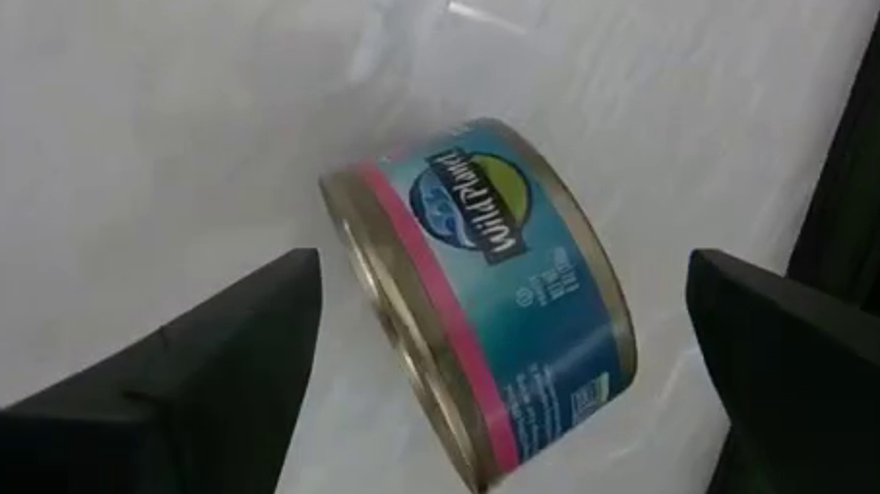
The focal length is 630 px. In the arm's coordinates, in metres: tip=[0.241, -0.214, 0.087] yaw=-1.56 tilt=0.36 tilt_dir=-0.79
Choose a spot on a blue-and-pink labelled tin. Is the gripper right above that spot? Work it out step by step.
Blue-and-pink labelled tin: pixel (489, 301)
Going straight down, the gripper lands at: (476, 252)
Error right in the picture ≈ 0.001 m
Error up in the picture ≈ -0.009 m
Picture right, in the arm's axes = (cos(yaw), sin(yaw)) = (cos(-1.56), sin(-1.56)) = (0.011, -1.000)
Picture up, in the arm's axes = (-sin(yaw), cos(yaw)) = (1.000, 0.011)
Move = error right × picture right + error up × picture up = 0.001 × (0.011, -1.000) + (-0.009) × (1.000, 0.011) = (-0.009, -0.001) m
New position = tip + move = (0.241, -0.214) + (-0.009, -0.001) = (0.232, -0.215) m
Length of the move = √((-0.009)² + (-0.001)²) = 0.009 m
Lined up (within 0.02 m)? 0.009 < 0.02, so yes
